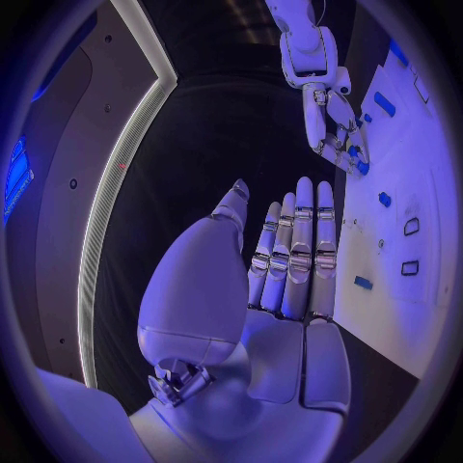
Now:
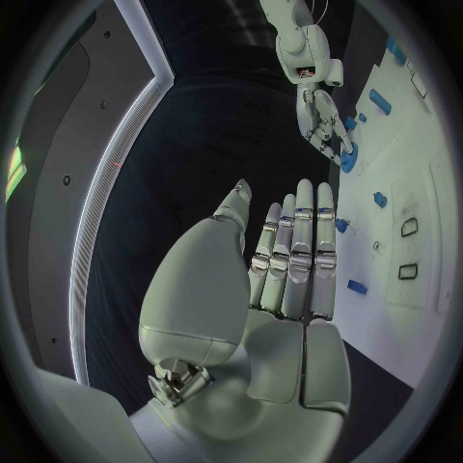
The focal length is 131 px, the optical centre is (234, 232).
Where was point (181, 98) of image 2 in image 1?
[185, 99]
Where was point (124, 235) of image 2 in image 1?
[131, 236]
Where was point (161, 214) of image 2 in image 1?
[168, 215]
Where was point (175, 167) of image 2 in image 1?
[181, 168]
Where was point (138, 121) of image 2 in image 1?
[142, 122]
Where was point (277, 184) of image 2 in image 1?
[283, 183]
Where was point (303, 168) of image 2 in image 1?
[307, 168]
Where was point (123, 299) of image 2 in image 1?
[131, 299]
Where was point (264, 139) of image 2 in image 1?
[269, 138]
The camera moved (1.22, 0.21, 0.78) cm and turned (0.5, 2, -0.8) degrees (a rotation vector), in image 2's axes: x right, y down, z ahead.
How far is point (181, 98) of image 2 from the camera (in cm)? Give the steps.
In image 1: (185, 99)
Lens distortion: too large to triangulate
Depth by eye ≈ 97.1 cm
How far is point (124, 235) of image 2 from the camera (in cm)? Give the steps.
In image 1: (131, 236)
Lens distortion: too large to triangulate
Depth by eye ≈ 73.2 cm
